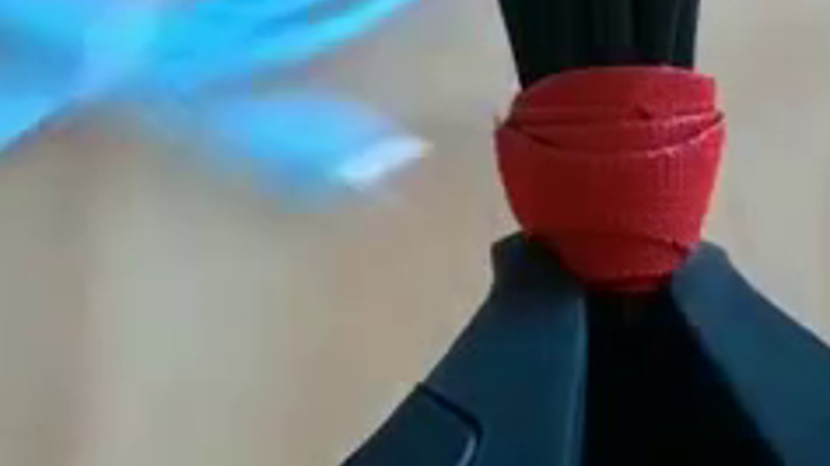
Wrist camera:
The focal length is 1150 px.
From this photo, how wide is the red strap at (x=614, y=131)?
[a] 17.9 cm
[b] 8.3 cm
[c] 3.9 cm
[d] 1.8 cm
d
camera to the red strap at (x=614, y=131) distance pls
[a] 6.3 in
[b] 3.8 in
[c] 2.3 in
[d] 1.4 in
b
